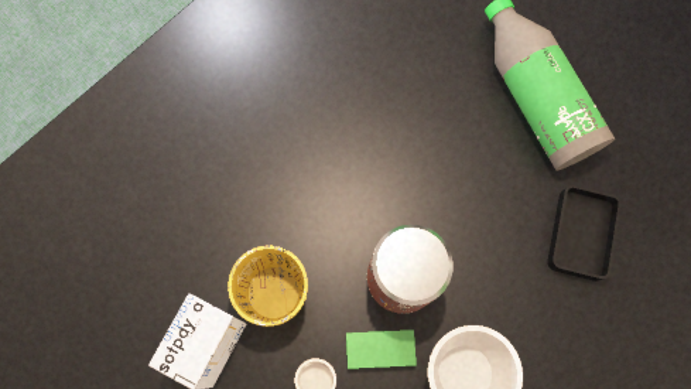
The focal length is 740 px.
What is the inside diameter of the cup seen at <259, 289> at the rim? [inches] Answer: 3
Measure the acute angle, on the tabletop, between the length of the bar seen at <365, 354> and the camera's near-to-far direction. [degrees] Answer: 83
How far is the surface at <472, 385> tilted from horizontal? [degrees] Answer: 0
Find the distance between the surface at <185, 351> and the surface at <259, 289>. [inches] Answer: 5
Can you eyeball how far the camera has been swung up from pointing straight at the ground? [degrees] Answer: 13
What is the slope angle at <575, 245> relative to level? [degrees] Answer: 0
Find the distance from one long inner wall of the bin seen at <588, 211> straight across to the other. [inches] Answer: 2
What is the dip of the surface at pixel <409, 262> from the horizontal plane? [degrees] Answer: 0
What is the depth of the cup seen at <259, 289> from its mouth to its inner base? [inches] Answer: 3
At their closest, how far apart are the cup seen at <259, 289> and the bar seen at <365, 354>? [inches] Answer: 2
